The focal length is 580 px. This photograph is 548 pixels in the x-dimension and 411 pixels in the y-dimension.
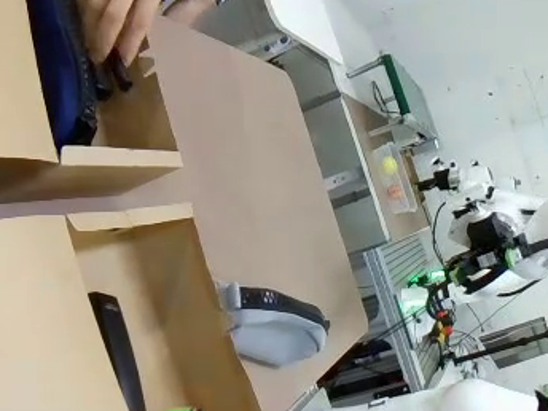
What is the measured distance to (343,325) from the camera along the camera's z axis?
1067 millimetres

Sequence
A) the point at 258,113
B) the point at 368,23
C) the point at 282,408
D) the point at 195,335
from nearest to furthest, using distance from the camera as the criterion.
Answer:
the point at 195,335
the point at 282,408
the point at 258,113
the point at 368,23

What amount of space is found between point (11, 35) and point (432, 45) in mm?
3294

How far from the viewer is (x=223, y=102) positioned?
92.0 centimetres

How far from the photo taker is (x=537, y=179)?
3.15 m

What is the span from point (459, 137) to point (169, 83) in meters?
2.84

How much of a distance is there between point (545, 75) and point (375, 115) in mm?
1541

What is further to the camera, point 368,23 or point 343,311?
point 368,23

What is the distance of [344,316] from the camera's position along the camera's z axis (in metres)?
1.09

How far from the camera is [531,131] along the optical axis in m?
3.16

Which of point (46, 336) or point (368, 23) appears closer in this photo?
point (46, 336)

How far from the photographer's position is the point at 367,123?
213.7 cm

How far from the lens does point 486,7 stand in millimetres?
3218

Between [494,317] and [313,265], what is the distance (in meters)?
2.57

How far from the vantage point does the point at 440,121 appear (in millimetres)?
3363

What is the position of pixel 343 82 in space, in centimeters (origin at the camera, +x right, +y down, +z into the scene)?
(24.4, -45.2, 206.0)

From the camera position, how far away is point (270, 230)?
3.012ft

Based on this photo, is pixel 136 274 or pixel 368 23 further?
pixel 368 23

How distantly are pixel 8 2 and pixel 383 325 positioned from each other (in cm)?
188.1

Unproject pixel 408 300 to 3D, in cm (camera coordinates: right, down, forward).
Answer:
(50.1, 35.2, 209.5)

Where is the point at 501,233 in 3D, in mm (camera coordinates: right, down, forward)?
(379, 42, 914)

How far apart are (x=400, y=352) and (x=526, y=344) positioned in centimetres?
79.5

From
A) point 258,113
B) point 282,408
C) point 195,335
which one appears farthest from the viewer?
point 258,113
